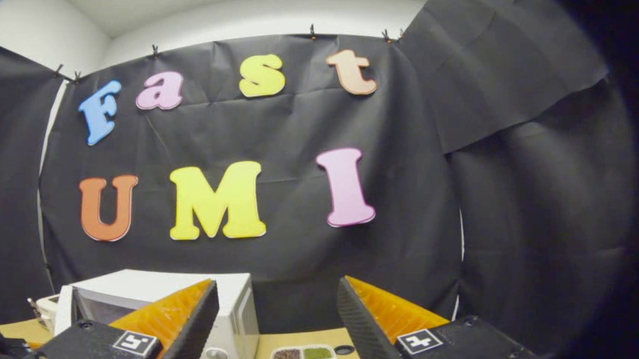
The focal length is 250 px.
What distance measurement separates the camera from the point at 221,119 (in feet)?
2.918

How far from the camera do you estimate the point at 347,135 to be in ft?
3.017

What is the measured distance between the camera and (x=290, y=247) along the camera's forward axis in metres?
0.788

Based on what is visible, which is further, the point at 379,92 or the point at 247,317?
the point at 379,92

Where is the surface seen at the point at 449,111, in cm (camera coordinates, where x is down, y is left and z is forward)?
(-30.2, -52.9, 83.2)

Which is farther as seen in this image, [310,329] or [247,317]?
[310,329]

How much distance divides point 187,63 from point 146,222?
34.05 inches

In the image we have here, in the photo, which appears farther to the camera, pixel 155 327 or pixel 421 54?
pixel 421 54

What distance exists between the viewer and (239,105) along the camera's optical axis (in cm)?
91.5

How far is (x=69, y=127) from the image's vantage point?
24.39 inches

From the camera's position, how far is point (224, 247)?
768 millimetres

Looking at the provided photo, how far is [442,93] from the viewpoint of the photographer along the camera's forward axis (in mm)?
848

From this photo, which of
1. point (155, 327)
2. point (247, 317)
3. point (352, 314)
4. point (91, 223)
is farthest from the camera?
point (91, 223)

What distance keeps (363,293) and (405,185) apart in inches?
31.38

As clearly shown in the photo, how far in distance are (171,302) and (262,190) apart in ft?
2.493

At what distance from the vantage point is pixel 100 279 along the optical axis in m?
0.421

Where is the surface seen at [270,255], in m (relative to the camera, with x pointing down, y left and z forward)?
(0.295, 0.159, 0.777)

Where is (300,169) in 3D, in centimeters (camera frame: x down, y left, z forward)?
(-4.2, 6.9, 87.8)

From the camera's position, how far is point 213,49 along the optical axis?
0.966m

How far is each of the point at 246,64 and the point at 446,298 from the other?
4.671ft

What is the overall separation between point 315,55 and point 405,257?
1.052 m

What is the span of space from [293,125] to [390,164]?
40.7 cm

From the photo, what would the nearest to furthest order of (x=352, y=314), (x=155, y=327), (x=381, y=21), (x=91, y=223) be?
(x=155, y=327) → (x=352, y=314) → (x=91, y=223) → (x=381, y=21)
